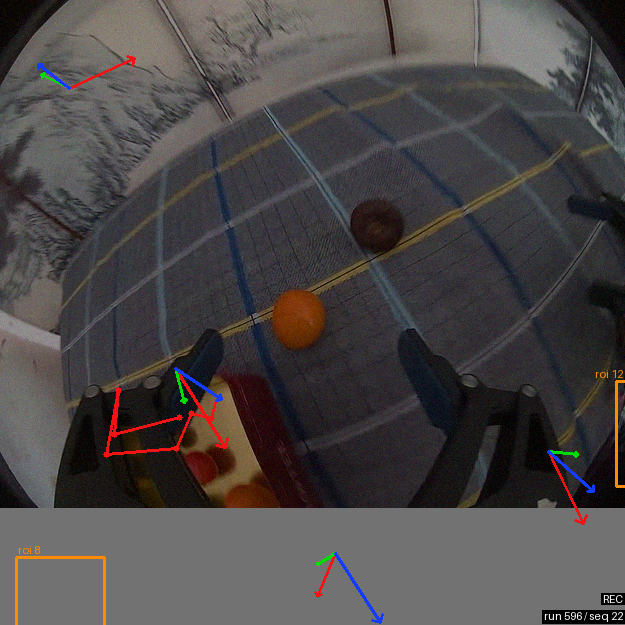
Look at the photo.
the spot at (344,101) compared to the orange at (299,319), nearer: The orange at (299,319).
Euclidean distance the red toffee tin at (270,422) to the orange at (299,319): 7.1 cm.
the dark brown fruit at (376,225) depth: 16.4 cm.
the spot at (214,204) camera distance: 25.7 cm.
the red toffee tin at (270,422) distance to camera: 12.8 cm.
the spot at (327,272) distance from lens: 18.5 cm.
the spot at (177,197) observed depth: 28.9 cm.
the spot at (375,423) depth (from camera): 13.0 cm.
